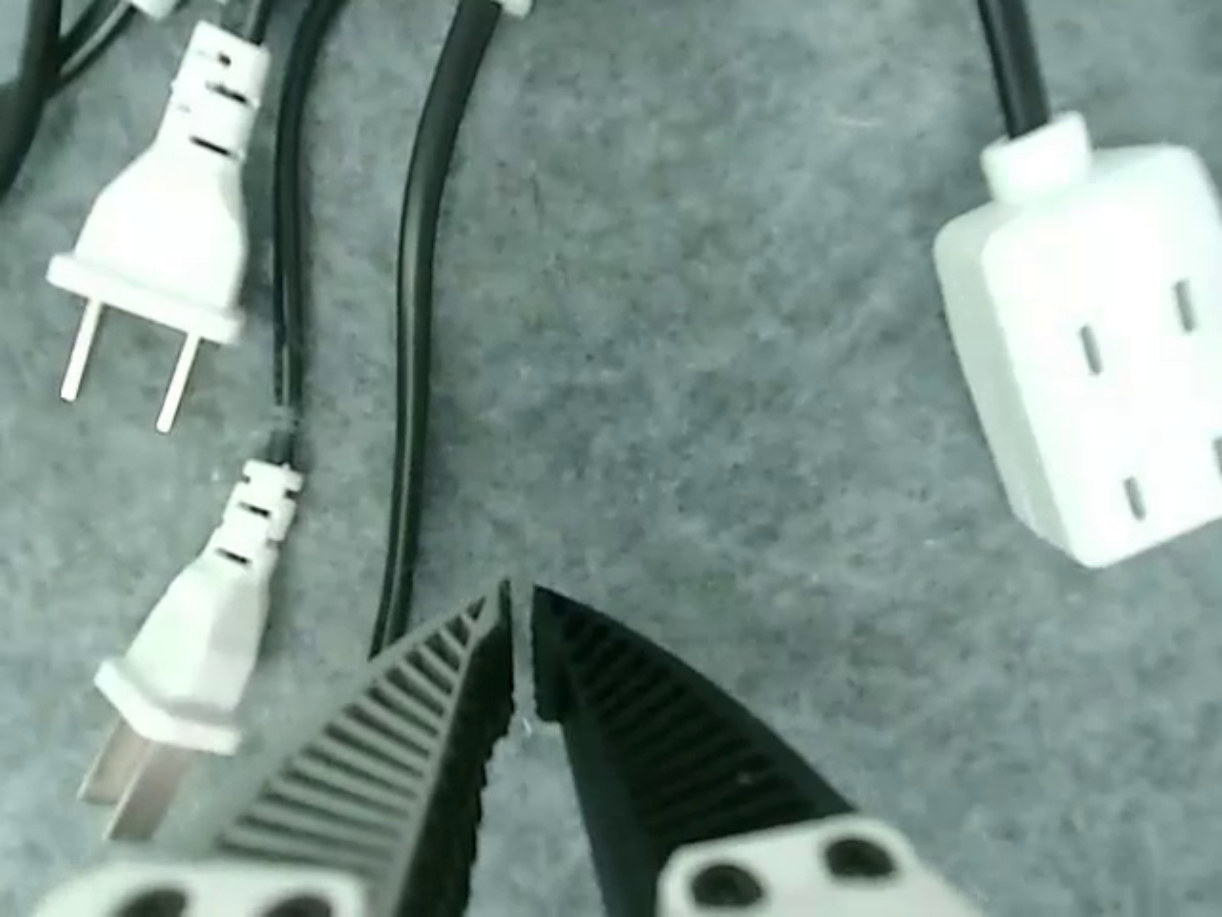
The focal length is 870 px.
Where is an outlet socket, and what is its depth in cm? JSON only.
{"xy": [1108, 335], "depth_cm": 10.3}
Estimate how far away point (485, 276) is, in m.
0.113
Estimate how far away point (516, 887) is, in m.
0.123
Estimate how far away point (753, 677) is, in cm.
12.2
